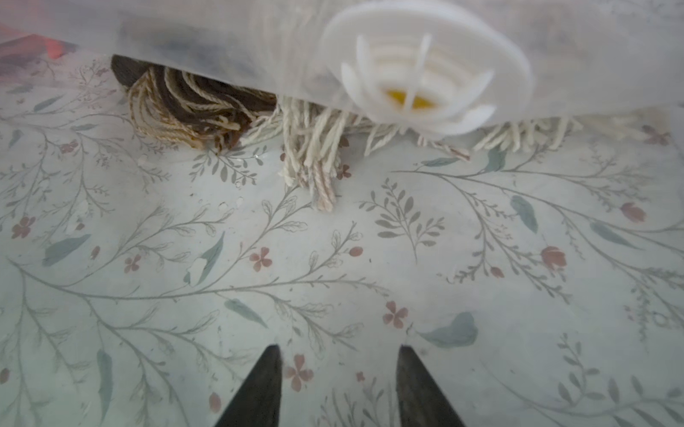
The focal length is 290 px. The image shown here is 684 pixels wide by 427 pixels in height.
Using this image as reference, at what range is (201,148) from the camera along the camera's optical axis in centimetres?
22.4

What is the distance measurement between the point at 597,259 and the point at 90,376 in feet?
0.902

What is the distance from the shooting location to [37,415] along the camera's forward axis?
0.150 metres

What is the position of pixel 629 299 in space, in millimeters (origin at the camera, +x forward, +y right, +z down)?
(141, 137, 38)

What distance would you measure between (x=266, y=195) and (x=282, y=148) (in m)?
0.040

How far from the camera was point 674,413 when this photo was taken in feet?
0.395

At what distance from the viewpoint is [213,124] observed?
221 mm

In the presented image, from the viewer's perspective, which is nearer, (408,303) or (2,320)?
(408,303)

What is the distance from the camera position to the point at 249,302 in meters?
0.164

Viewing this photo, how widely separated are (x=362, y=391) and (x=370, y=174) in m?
0.117

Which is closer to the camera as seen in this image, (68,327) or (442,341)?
(442,341)

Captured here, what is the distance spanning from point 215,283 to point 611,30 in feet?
1.153

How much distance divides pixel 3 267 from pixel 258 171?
0.611 feet

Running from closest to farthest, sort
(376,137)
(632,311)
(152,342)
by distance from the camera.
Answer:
(632,311)
(152,342)
(376,137)

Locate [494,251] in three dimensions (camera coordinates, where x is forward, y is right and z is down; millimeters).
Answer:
(160, 83, 19)

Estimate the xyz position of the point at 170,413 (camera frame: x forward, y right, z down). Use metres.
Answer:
(0.143, -0.084, 0.091)

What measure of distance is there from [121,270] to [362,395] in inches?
6.52

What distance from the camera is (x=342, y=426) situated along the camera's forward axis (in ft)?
0.434

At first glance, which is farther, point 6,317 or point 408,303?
point 6,317

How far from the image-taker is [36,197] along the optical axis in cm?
22.5

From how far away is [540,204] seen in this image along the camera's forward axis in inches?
6.65

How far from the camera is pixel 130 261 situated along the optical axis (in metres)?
0.187

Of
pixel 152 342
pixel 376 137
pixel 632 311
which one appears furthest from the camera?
pixel 376 137
